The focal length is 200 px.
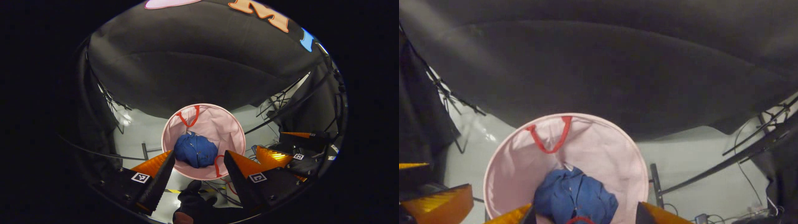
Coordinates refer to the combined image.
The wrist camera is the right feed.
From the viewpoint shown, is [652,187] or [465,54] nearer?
[465,54]

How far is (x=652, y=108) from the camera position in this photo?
2.055ft

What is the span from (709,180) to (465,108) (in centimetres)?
147.7

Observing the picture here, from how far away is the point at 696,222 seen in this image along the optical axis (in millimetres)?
620

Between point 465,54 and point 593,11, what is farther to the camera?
point 465,54

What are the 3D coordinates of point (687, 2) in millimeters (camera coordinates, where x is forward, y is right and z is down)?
(314, 193, -271)

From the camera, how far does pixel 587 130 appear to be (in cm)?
49.5

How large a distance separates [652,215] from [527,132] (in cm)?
36.6

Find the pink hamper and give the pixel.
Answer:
(505, 176)

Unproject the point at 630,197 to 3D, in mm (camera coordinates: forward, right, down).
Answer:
(413, 80, 232)

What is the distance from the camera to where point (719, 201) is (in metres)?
0.68

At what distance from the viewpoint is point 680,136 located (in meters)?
0.93

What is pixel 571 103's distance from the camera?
2.136ft

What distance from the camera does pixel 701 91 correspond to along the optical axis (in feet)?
1.70

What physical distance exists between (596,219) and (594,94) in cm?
45.3

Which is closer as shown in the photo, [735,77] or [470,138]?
[735,77]

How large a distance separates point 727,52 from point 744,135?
858 mm

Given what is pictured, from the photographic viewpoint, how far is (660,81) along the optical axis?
509 mm
